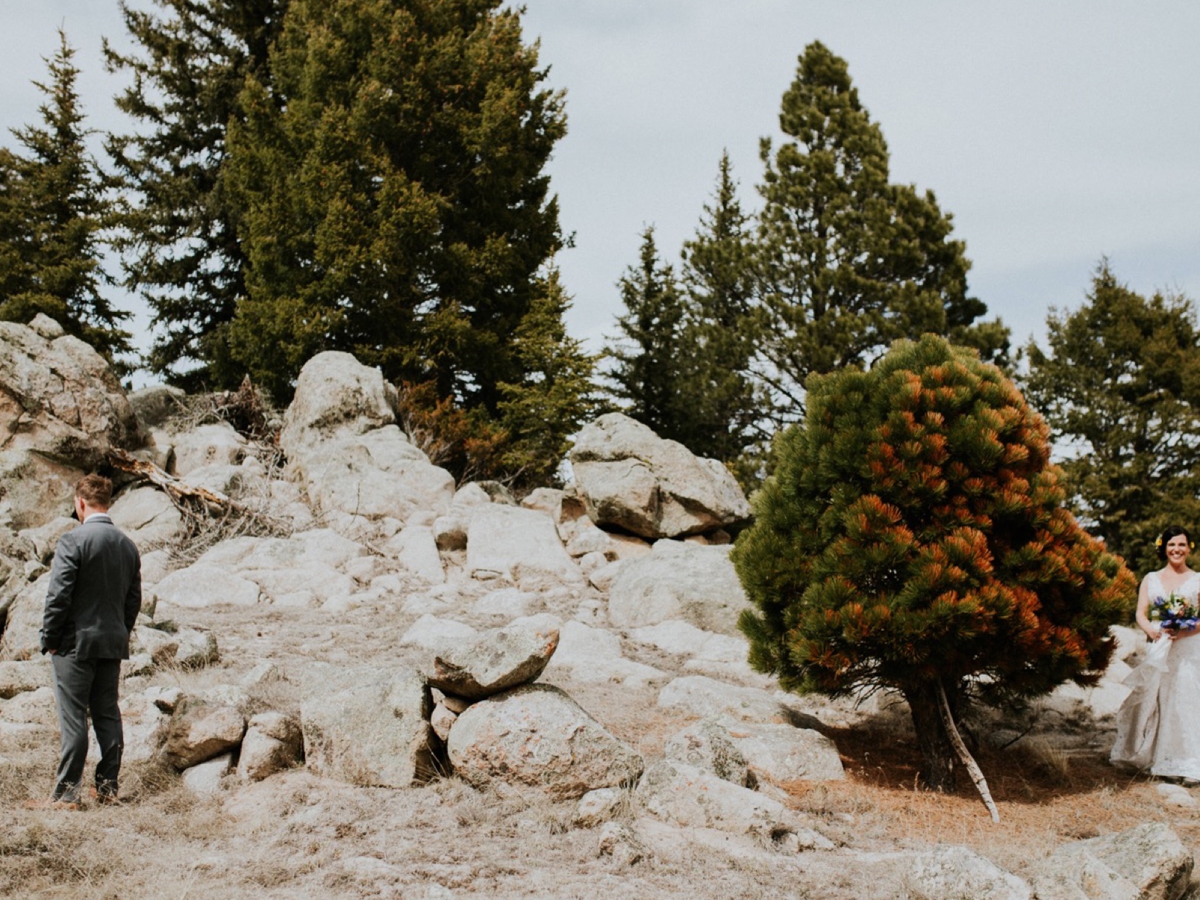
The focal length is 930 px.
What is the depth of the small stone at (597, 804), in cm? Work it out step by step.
Opposite edges: (577, 810), (623, 800)
Physical size ≈ 28.3 cm
Apparent size = sqrt((623 - 577)^2 + (810 - 800)^2) = 47 px
Distance from the camera = focal length * physical size / apparent size = 930 * 28.3 / 47 = 560.0 cm
